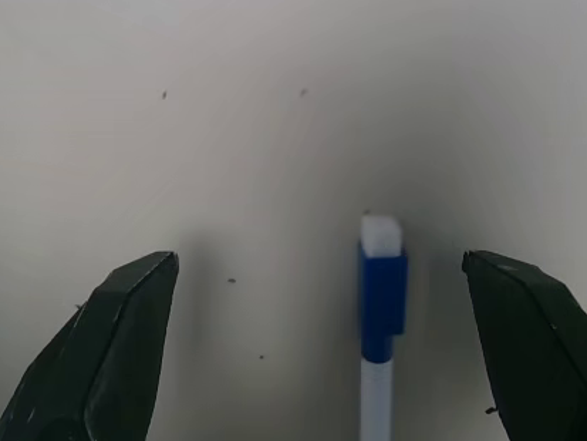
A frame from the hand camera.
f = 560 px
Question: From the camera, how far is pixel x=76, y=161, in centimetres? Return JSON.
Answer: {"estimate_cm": 14.0}

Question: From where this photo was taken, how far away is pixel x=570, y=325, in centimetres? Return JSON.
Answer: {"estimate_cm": 9.2}

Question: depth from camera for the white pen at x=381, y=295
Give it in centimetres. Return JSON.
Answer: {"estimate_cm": 15.1}

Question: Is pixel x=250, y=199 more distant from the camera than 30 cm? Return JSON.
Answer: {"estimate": false}

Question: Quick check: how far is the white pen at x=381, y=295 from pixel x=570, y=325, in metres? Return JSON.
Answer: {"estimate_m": 0.063}

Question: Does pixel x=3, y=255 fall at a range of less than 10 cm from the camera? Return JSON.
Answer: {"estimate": false}

